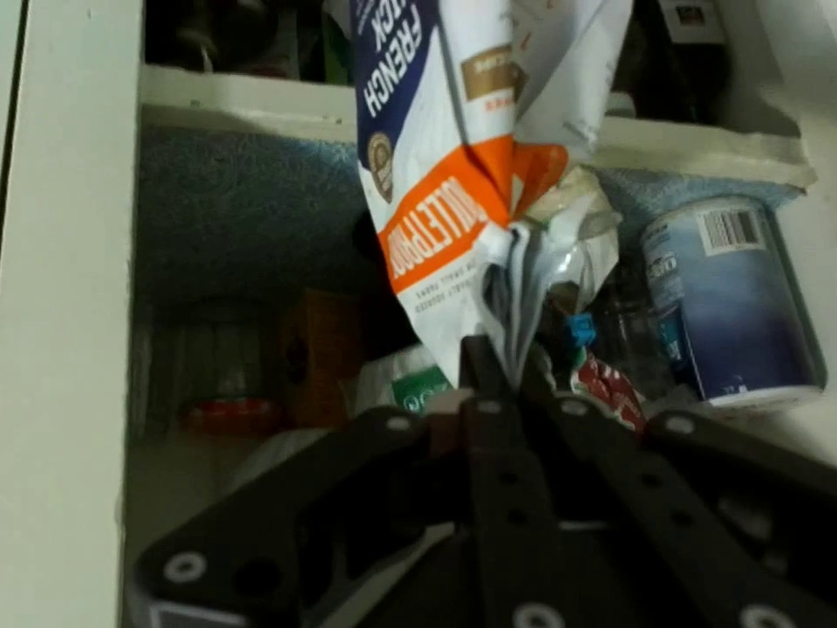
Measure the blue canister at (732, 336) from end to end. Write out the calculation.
Actual size ≈ 14.4 cm
Endpoints: (691, 202), (755, 410)
Size in pixels = √((755 − 691)² + (410 − 202)²) = 218 px
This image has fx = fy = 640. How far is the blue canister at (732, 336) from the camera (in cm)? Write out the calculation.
Depth = focal length × actual size ÷ size in pixels = 640 × 14.4 ÷ 218 = 42.3 cm
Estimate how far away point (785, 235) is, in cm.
45.2
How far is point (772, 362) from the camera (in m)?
0.403
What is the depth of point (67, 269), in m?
0.242
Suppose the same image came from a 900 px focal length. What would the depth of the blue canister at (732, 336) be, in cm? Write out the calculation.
Depth = focal length × actual size ÷ size in pixels = 900 × 14.4 ÷ 218 = 59.4 cm
